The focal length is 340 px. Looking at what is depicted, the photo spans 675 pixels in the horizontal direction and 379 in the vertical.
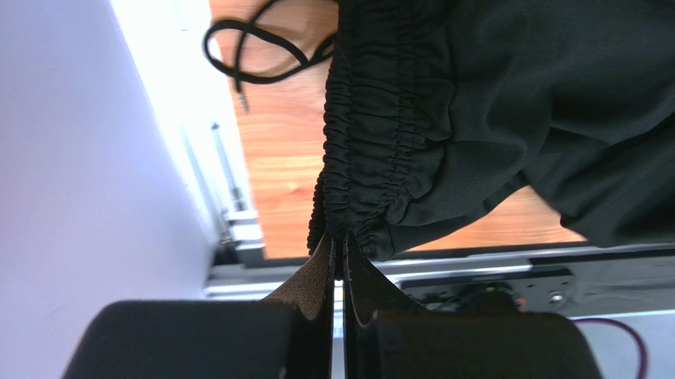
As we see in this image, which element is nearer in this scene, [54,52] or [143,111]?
[54,52]

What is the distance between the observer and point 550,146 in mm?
240

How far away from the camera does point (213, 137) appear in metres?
0.28

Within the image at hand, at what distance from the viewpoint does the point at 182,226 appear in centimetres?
32.5

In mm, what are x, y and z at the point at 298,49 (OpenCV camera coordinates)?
(-27, -89, 212)

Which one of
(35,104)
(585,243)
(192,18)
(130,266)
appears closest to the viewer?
(35,104)

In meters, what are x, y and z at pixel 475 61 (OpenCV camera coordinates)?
(0.075, -0.074, 0.191)

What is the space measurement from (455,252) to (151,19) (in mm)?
339

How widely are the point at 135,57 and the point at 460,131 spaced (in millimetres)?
229

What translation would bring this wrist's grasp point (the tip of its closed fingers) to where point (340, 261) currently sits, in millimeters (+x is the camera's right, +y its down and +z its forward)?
(0, 3, -41)

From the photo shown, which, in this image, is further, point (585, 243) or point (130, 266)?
point (585, 243)

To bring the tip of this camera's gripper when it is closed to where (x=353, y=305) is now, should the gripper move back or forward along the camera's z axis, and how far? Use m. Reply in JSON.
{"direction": "back", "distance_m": 0.076}

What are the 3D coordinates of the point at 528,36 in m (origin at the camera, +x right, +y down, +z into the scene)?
(0.105, -0.088, 0.191)

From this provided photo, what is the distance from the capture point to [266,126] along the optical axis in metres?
0.25

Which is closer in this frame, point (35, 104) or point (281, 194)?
point (35, 104)

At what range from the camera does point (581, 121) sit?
224 millimetres

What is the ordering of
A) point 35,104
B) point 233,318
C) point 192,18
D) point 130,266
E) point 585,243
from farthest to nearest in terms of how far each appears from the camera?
point 585,243
point 130,266
point 192,18
point 35,104
point 233,318

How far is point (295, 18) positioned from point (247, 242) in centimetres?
23.4

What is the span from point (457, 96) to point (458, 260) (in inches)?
9.38

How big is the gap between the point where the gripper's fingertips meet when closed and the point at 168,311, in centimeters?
11.8

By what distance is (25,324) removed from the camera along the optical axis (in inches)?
6.79

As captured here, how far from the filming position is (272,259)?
367 mm

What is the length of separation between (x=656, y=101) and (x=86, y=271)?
0.37m

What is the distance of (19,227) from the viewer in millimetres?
169

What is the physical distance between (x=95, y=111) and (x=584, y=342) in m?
0.27

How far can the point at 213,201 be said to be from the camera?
1.105 feet

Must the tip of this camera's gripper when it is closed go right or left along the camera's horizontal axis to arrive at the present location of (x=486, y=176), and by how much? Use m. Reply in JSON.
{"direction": "right", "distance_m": 0.092}
